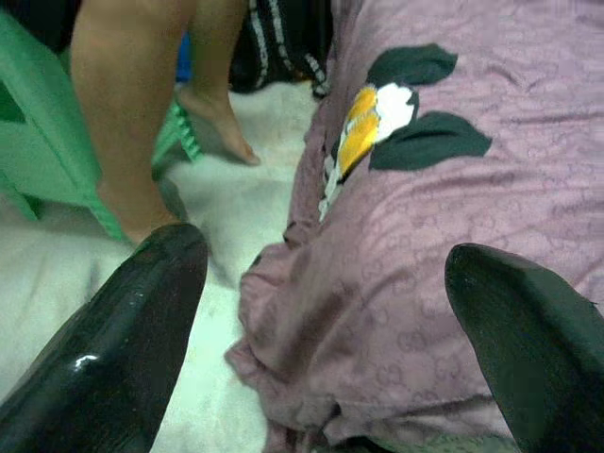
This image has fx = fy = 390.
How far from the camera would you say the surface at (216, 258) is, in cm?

77.6 centimeters

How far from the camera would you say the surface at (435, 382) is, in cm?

20.3 centimeters

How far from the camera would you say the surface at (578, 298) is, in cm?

6.6 centimeters

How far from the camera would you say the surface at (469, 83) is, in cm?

37.3 centimeters

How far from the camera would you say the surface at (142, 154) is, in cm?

56.0 centimeters

